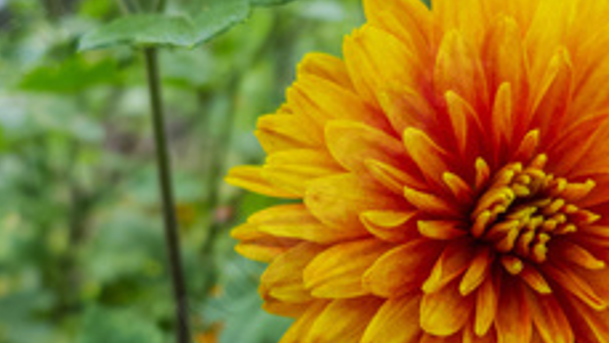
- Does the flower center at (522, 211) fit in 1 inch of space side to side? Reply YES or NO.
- YES
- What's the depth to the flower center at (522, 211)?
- 6.3 inches
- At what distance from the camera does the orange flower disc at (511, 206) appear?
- 6.5 inches
